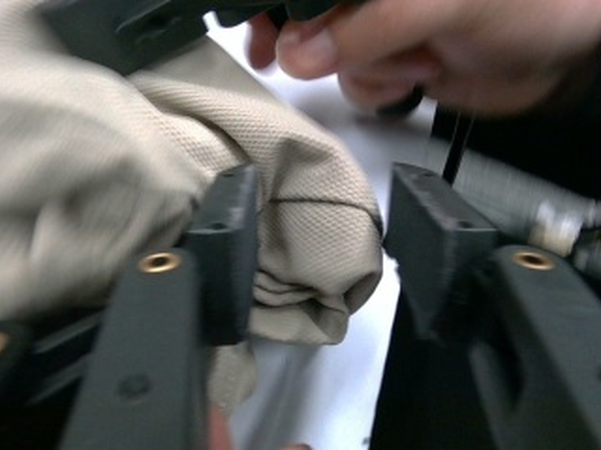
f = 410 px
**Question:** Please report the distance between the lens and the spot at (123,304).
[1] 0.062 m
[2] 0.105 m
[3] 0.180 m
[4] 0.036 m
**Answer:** [1] 0.062 m

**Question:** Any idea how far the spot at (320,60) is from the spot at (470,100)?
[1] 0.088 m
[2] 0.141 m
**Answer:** [1] 0.088 m

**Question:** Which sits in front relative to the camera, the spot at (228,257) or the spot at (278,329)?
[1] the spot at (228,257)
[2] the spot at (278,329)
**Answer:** [1] the spot at (228,257)

